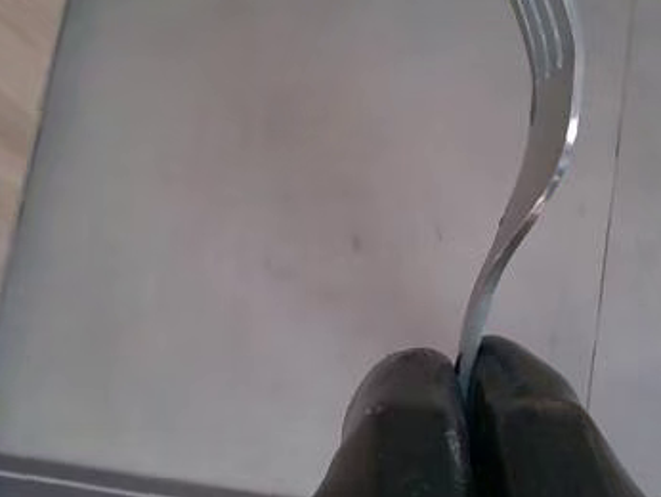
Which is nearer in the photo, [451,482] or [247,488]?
[451,482]

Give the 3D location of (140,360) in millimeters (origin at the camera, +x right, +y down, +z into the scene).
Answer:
(-186, 111, 754)

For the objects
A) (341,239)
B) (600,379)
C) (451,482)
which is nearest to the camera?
(451,482)

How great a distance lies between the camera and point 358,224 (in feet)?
2.399

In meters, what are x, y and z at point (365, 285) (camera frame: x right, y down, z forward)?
(0.033, 0.036, 0.714)

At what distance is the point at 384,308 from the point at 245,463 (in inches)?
7.69

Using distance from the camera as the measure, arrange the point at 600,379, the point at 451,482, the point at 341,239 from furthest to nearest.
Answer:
the point at 341,239 > the point at 600,379 > the point at 451,482

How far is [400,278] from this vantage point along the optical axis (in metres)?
0.708

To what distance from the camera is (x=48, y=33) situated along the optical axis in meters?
0.791

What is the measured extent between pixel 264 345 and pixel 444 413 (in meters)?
0.664

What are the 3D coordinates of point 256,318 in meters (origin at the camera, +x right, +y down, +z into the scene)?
(-0.071, 0.068, 0.735)

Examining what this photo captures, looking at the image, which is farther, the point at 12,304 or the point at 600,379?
the point at 12,304

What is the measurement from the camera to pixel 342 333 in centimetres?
70.9

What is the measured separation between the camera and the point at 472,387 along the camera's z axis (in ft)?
0.272

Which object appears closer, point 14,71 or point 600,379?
point 600,379

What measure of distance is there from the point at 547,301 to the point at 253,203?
302 mm

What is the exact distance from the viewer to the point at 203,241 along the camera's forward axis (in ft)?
2.522

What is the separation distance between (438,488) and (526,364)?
26 millimetres

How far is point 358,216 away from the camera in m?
0.733

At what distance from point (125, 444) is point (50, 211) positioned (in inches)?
10.18

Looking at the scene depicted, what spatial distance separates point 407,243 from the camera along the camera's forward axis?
71.4 cm

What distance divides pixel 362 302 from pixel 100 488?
31.0 cm

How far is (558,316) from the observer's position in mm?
666
